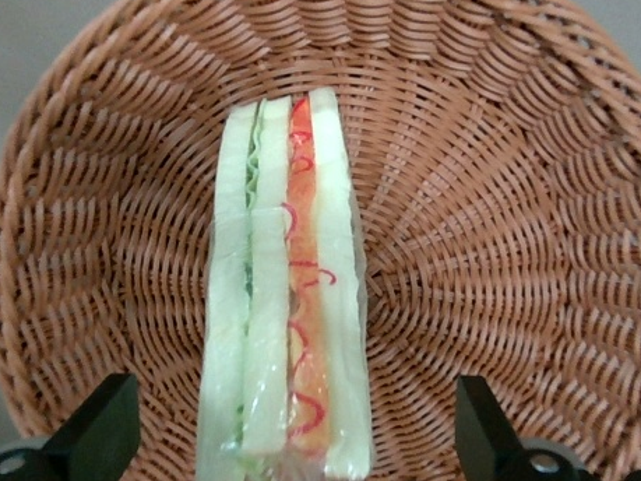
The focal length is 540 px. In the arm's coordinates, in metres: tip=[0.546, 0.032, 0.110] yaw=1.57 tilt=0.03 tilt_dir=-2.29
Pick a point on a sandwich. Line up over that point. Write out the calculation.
Sandwich: at (282, 316)
Going straight down, the gripper lands at: (301, 383)
Offset right in the image ≈ -0.006 m
Offset up in the image ≈ 0.019 m
Image right, in the arm's axes = (cos(yaw), sin(yaw)) = (cos(1.57), sin(1.57)) = (0.001, 1.000)
Image up, in the arm's axes = (-sin(yaw), cos(yaw)) = (-1.000, 0.001)
Move = offset right × image right + offset up × image up = -0.006 × (0.001, 1.000) + 0.019 × (-1.000, 0.001) = (-0.019, -0.006) m
Target = tip + move = (0.546, 0.032) + (-0.019, -0.006) = (0.527, 0.026) m
Distance to move = √((-0.019)² + (-0.006)²) = 0.01992 m
Already lined up (within 0.02 m)? 0.01992 < 0.02, so yes
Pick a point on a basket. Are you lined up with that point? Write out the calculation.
Basket: at (563, 189)
Going straight down, the gripper lands at: (301, 383)
Offset right in the image ≈ 0.112 m
Offset up in the image ≈ 0.048 m
Image right, in the arm's axes = (cos(yaw), sin(yaw)) = (cos(1.57), sin(1.57)) = (0.001, 1.000)
Image up, in the arm's axes = (-sin(yaw), cos(yaw)) = (-1.000, 0.001)
Move = offset right × image right + offset up × image up = 0.112 × (0.001, 1.000) + 0.048 × (-1.000, 0.001) = (-0.048, 0.112) m
Target = tip + move = (0.546, 0.032) + (-0.048, 0.112) = (0.498, 0.144) m
Distance to move = √((-0.048)² + 0.112²) = 0.122 m
Lined up (within 0.02 m)? 0.122 ≥ 0.02, so no
